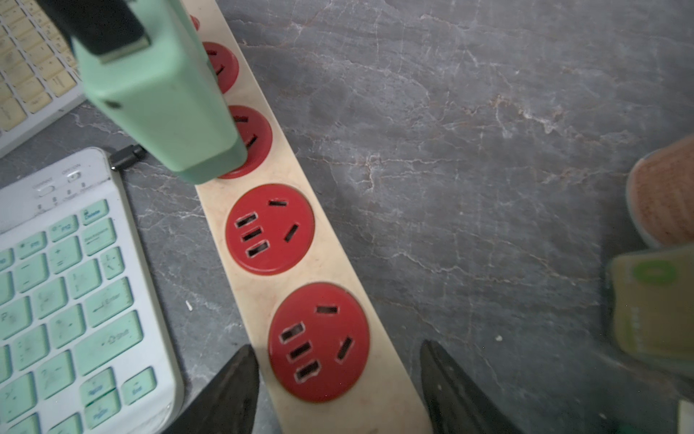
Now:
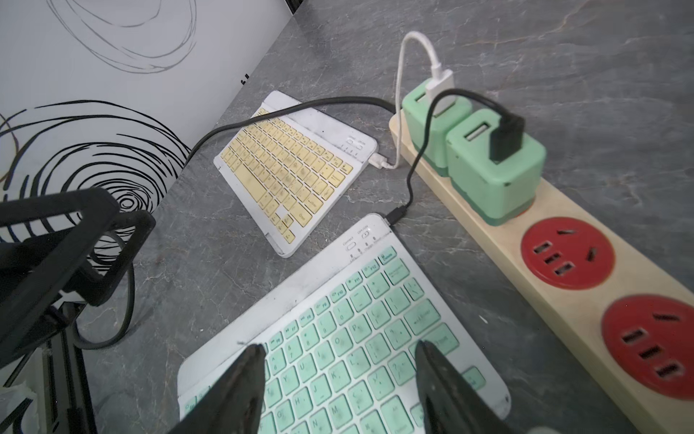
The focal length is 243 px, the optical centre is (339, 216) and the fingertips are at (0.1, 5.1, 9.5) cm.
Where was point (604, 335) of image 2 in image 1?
[270, 330]
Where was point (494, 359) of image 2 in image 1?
[183, 354]
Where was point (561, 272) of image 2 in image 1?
[254, 252]
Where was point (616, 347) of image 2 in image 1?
[274, 344]
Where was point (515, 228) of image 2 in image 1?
[232, 192]
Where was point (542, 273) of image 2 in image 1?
[235, 253]
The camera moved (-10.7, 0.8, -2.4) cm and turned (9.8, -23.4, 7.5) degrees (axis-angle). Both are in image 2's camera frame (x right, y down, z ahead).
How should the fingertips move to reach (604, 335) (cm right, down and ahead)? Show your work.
In image 1: (270, 330)
Lens distortion: small
Corrected for the turn = (270, 330) rotated by (-9.8, 23.4, -7.5) degrees = (389, 385)
Disparity in x = 389 - 604 = -215 px
Pixels from centre = 389 - 339 = 50 px
Depth = (focal length * move right - pixels from centre * move ahead) / disparity = (243 * (-10.7) - 50 * (-2.4)) / (-215) = (-2600.1 - (-120)) / (-215) = -2480.1 / (-215) = 11.5 cm
Right of the camera: about 12.6 cm
Down from the camera: about 5.3 cm
From the fingertips = (right, down, depth) - fingertips = (12.6, 5.3, 11.5) - (0.1, 5.1, 9.5) = (12.5, 0.2, 2.0) cm
Would closing now pinch that exact spot? no
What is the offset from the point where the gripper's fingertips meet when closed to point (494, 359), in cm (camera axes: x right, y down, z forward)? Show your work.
In image 1: (183, 354)
Lens distortion: small
Corrected for the turn = (183, 354) rotated by (-9.8, 23.4, -7.5) degrees = (309, 402)
Disparity in x = 309 - 494 = -185 px
Pixels from centre = 309 - 339 = -30 px
Depth = (focal length * move right - pixels from centre * move ahead) / disparity = (243 * (-10.7) - (-30) * (-2.4)) / (-185) = (-2600.1 - 72) / (-185) = -2672.1 / (-185) = 14.4 cm
Right of the camera: about 9.2 cm
Down from the camera: about 7.9 cm
From the fingertips = (right, down, depth) - fingertips = (9.2, 7.9, 14.4) - (0.1, 5.1, 9.5) = (9.1, 2.8, 4.9) cm
Would closing now pinch that exact spot? no
